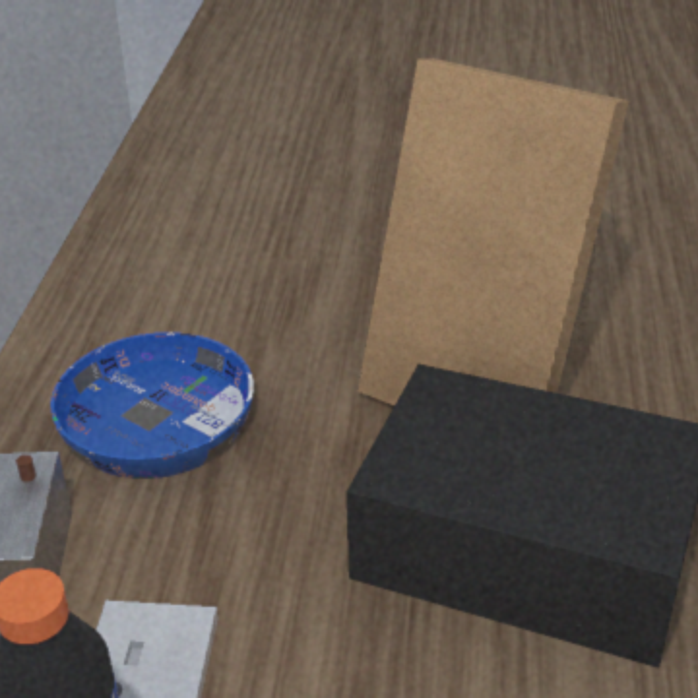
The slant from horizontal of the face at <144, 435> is 0°.
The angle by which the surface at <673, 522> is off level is 0°.
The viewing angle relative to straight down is 53°.
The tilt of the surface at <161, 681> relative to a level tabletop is 0°.
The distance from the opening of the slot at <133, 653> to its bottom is 6 mm.
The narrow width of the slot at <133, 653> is 8 mm.
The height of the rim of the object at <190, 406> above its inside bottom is 19 mm.
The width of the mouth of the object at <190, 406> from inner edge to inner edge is 134 mm.
